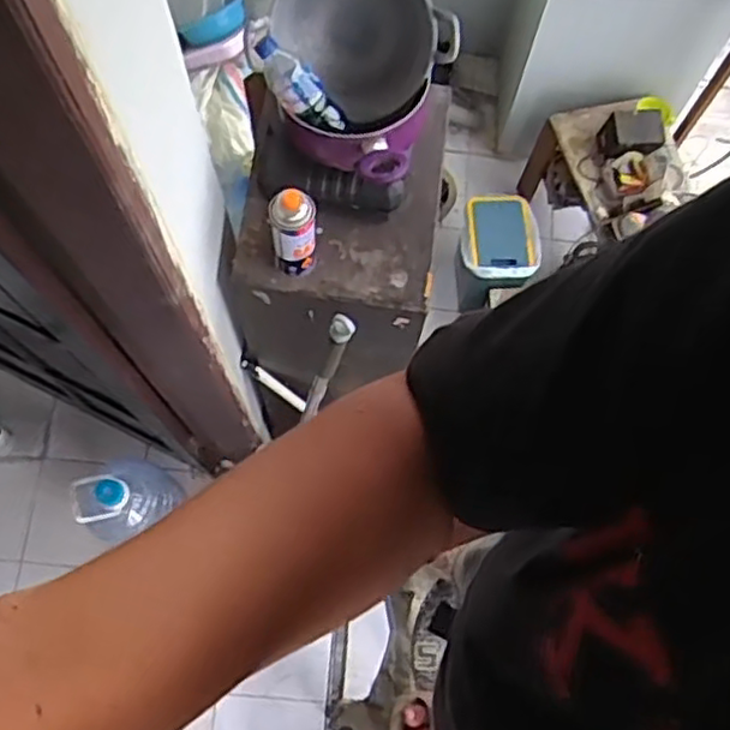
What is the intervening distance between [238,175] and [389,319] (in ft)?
3.18

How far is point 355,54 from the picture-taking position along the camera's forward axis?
1197mm

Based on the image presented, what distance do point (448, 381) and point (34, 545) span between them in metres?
2.19

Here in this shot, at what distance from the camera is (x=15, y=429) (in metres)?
2.21

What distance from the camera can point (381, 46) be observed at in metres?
1.20

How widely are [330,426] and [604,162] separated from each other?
218.0cm

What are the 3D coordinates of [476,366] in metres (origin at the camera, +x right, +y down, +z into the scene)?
(0.046, 0.001, 0.322)

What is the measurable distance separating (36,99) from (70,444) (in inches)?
68.54

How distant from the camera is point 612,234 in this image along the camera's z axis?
7.397 feet

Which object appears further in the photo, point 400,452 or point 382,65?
point 382,65

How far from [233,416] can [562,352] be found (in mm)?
1427

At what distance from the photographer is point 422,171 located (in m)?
1.26

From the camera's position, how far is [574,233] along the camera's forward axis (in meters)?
2.54

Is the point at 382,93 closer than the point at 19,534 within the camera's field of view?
Yes

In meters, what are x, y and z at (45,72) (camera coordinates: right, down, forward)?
(-0.254, -0.232, 0.620)

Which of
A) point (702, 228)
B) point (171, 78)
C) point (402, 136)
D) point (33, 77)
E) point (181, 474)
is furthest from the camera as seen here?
point (181, 474)

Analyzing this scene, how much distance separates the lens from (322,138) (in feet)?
3.80

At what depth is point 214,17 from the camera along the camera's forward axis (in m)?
2.30

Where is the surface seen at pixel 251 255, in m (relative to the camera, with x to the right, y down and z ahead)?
(-0.185, -0.179, 1.275)

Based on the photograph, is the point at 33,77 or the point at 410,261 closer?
the point at 33,77

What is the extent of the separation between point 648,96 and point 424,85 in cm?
150.8

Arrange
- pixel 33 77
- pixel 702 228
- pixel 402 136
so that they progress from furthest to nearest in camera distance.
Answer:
pixel 402 136 > pixel 33 77 > pixel 702 228

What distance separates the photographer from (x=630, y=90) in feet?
8.01
